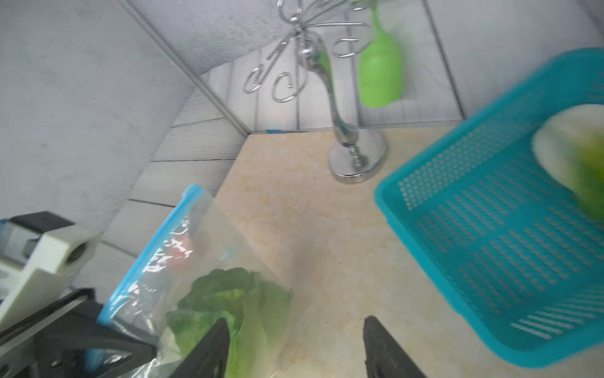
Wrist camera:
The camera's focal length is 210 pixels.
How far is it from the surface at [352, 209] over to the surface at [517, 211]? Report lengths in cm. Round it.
A straight line from the surface at [352, 209] to the surface at [517, 211] would be 26 cm long.
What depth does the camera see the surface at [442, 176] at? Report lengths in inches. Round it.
The camera sees the surface at [442, 176] at a depth of 14 in.
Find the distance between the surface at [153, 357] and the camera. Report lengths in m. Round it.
The range from the camera to the surface at [153, 357] is 0.18 m.
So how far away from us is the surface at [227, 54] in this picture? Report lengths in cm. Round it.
The depth of the surface at [227, 54] is 59 cm.
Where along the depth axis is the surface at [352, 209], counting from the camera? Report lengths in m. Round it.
Relative to the camera, the surface at [352, 209] sits at a depth of 0.47 m.
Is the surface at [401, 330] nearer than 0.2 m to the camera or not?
No
